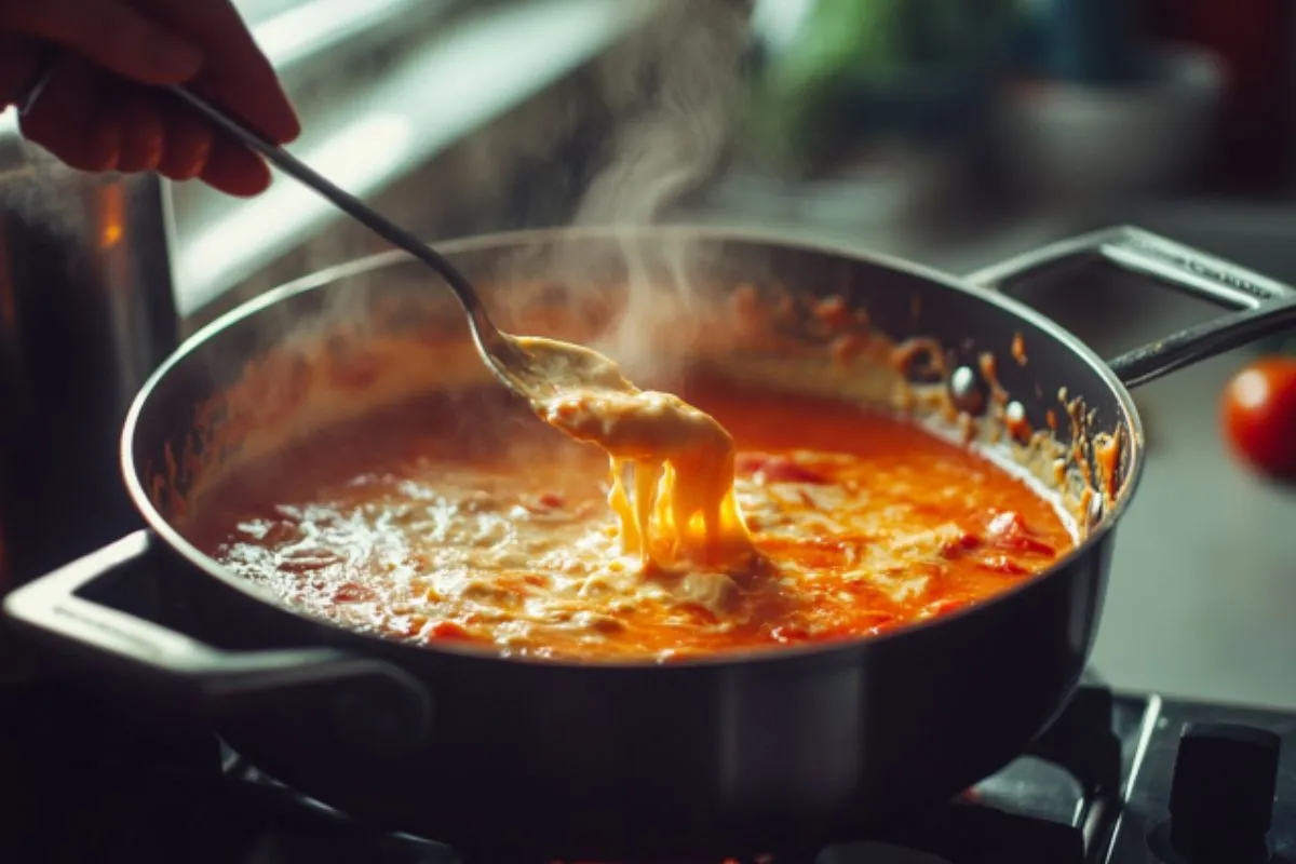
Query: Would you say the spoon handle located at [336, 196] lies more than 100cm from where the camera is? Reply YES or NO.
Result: NO
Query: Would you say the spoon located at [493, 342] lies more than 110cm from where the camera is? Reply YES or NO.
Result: NO
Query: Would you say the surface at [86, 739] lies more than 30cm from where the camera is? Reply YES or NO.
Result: YES
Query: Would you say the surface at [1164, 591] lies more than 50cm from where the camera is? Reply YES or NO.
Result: YES
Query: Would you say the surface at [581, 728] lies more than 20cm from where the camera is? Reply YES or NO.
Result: YES
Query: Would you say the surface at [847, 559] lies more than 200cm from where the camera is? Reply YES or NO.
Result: NO
